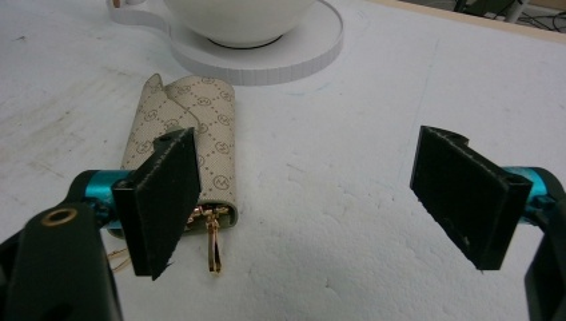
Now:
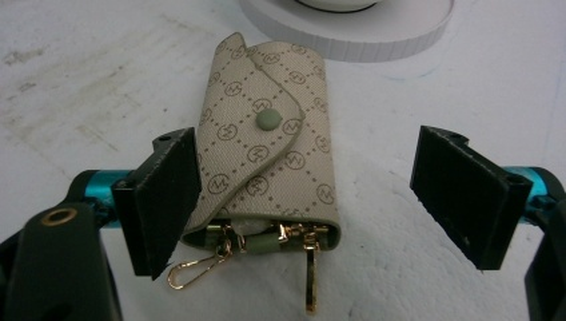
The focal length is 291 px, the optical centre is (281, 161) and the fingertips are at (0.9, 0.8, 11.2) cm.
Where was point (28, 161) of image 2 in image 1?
out of view
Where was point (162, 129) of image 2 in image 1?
[103, 156]
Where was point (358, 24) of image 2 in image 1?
[265, 55]
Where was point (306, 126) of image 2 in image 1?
[207, 135]
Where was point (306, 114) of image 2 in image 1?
[208, 127]
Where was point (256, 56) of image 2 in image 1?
[173, 90]
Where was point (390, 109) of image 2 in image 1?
[290, 117]
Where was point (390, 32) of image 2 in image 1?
[291, 58]
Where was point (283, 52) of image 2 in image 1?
[194, 84]
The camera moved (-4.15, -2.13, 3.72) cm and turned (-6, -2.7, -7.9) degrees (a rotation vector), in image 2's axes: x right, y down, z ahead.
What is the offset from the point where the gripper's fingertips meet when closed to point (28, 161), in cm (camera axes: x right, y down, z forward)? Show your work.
Same point in image 1: out of view, so can't triangulate
Depth ≈ 13.3 cm
Right of the camera = (x - centre x) * depth / focal length = (28 - 281) * 13.3 / 291 = -11.6 cm
Down from the camera = (y - centre y) * depth / focal length = (161 - 161) * 13.3 / 291 = 0.0 cm
Offset = (right, down, depth) - fingertips = (-11.6, 0.0, 13.3) - (0.9, 0.8, 11.2) = (-12.5, -0.8, 2.1) cm
Would the fingertips close on that exact spot? no
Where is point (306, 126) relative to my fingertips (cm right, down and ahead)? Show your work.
Same point in image 1: (207, 135)
Lens distortion: small
Corrected for the turn = (207, 135) rotated by (6, 2.7, 7.9) degrees = (227, 95)
Disparity in x = 227 - 306 = -79 px
Pixels from centre = 227 - 281 = -54 px
Depth = (focal length * move right - pixels from centre * move ahead) / disparity = (291 * (-4.15) - (-54) * 3.72) / (-79) = (-1207.65 - (-200.88)) / (-79) = -1006.77 / (-79) = 12.7 cm
Right of the camera = (x - centre x) * depth / focal length = (306 - 281) * 12.7 / 291 = 1.1 cm
Down from the camera = (y - centre y) * depth / focal length = (126 - 161) * 12.7 / 291 = -1.5 cm
Offset = (right, down, depth) - fingertips = (1.1, -1.5, 12.7) - (0.9, 0.8, 11.2) = (0.2, -2.3, 1.5) cm
Would the fingertips close on that exact spot? no
